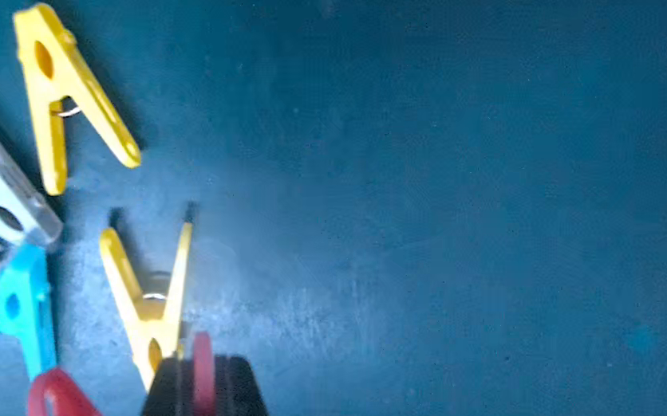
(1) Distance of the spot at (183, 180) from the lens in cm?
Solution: around 17.6 centimeters
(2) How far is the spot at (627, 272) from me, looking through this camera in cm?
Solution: around 21.7 centimeters
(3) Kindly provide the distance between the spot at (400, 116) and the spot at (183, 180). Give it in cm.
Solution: around 7.3 centimeters
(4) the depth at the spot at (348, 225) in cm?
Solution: around 19.3 centimeters
